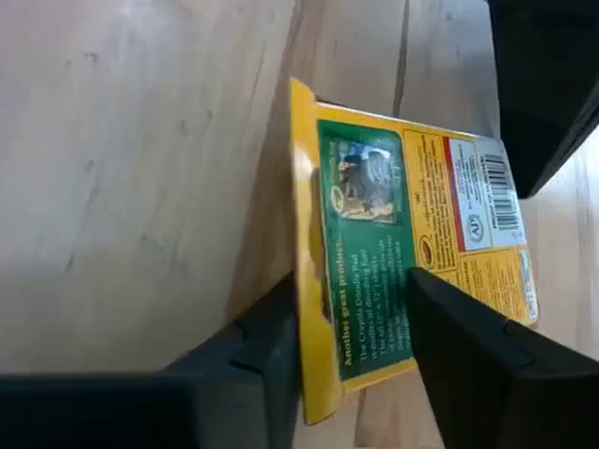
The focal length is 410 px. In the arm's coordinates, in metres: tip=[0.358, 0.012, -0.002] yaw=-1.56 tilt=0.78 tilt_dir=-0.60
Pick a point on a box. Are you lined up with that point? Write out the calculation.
Box: pixel (406, 198)
Spot straight below the gripper: (365, 291)
Error right in the picture ≈ 0.012 m
Error up in the picture ≈ 0.027 m
Picture right, in the arm's axes = (cos(yaw), sin(yaw)) = (cos(-1.56), sin(-1.56)) = (0.011, -1.000)
Picture up, in the arm's axes = (-sin(yaw), cos(yaw)) = (1.000, 0.011)
Move = error right × picture right + error up × picture up = 0.012 × (0.011, -1.000) + 0.027 × (1.000, 0.011) = (0.027, -0.012) m
Target = tip + move = (0.358, 0.012) + (0.027, -0.012) = (0.385, 0.000) m
Length of the move = √(0.027² + (-0.012)²) = 0.030 m
Lined up (within 0.02 m)? 0.030 ≥ 0.02, so no
